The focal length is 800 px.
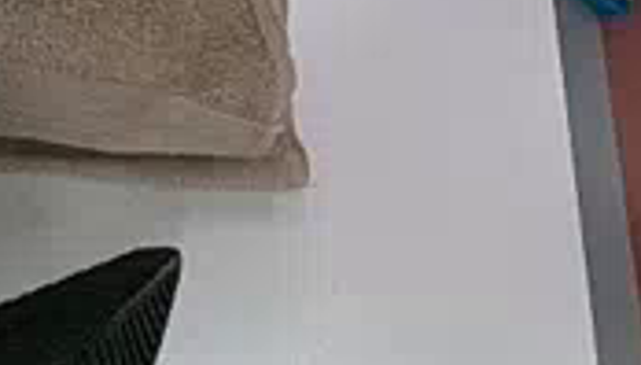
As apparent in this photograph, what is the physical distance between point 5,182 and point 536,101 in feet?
0.809

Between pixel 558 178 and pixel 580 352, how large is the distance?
8.1 centimetres

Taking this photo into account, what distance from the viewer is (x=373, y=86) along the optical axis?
0.313 meters

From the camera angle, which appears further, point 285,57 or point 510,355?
point 510,355

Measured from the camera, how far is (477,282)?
32.9cm

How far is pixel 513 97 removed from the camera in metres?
0.371

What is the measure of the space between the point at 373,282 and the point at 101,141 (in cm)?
11.2

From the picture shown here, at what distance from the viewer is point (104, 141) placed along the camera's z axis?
229mm

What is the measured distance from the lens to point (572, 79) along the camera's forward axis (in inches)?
76.78

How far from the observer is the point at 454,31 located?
0.352 metres

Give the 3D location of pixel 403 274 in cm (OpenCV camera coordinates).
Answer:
(3.2, 3.4, 30.3)

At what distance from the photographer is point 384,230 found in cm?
30.2

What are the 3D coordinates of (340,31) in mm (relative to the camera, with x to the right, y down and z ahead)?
(8, -58, 307)

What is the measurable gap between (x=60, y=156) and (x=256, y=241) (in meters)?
0.065

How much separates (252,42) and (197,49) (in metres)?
0.018

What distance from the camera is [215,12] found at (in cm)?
25.4

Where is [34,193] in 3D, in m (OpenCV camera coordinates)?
(-0.072, 0.002, 0.227)

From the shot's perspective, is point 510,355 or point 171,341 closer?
point 171,341

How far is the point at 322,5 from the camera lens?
0.996 feet

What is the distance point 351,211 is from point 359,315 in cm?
3.6
